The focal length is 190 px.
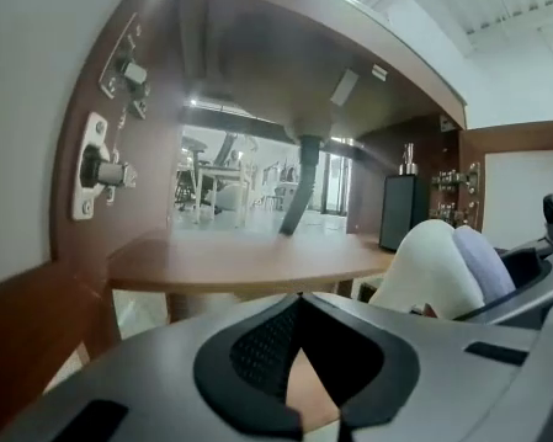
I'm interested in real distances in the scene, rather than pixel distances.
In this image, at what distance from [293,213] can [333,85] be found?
0.247 m

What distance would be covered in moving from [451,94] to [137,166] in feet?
1.775

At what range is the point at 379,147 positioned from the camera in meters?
0.486

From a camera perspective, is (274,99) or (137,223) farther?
(274,99)

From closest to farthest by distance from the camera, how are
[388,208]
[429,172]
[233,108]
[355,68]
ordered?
1. [355,68]
2. [388,208]
3. [429,172]
4. [233,108]

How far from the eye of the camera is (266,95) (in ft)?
0.922

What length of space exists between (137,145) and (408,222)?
0.396 m

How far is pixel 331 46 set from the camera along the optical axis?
0.613ft

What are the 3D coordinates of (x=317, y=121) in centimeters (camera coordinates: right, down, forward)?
(7.2, -18.2, 30.5)

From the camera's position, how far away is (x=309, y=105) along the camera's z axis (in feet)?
0.922

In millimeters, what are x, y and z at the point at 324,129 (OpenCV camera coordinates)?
(88, -170, 314)

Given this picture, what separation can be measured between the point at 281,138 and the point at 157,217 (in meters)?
0.367

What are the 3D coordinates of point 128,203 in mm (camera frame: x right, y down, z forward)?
(-180, -18, 197)

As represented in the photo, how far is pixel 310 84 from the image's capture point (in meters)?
0.245

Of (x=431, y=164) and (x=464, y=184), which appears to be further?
(x=431, y=164)

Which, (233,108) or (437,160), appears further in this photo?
(233,108)

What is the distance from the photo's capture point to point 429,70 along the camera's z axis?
0.188 metres

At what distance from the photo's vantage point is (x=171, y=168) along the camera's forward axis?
38.9 centimetres

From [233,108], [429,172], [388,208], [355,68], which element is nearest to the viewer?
[355,68]

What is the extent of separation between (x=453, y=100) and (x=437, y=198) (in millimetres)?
213

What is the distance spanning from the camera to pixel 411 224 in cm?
24.9

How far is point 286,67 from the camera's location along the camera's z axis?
225 mm

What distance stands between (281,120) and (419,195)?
288mm
